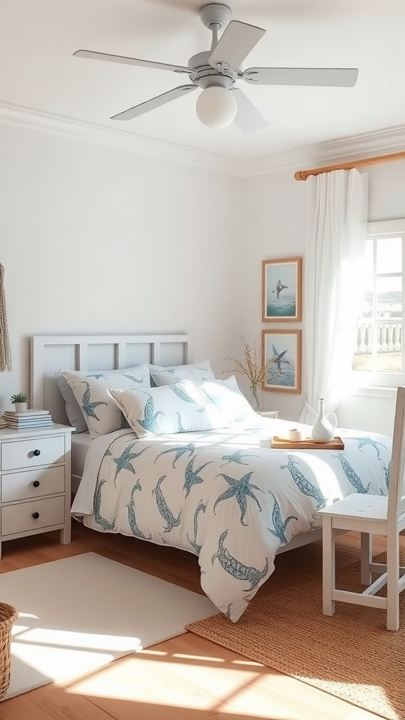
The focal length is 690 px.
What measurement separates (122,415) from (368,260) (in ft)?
6.95

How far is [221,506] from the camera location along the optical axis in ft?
9.85

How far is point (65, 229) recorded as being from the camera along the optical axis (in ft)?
14.9

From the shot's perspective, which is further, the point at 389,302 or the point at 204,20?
the point at 389,302

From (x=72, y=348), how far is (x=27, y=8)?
7.18 ft

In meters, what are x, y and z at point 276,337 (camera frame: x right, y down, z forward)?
(0.60, -0.18, 5.55)

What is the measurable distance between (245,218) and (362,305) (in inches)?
55.3

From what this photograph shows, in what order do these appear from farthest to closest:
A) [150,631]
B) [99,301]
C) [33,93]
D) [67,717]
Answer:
[99,301]
[33,93]
[150,631]
[67,717]

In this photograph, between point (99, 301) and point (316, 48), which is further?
point (99, 301)

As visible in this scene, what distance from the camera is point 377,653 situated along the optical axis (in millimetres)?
2619

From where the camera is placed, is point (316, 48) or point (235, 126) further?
point (235, 126)

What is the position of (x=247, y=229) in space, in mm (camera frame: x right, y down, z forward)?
(374, -1091, 5781)

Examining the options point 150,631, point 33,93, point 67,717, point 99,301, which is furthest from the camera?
point 99,301

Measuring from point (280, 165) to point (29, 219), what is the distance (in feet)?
6.98

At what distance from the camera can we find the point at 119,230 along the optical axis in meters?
4.88

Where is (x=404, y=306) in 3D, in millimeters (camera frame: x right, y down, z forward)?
(1384, -368, 4730)

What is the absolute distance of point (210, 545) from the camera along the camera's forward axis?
2.99m

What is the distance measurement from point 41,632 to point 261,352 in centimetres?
328

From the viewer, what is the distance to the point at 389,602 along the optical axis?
2.82 m

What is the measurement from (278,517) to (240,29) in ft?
6.44

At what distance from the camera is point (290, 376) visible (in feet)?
17.9

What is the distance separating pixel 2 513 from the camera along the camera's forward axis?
3.75 m

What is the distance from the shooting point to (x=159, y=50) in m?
3.36
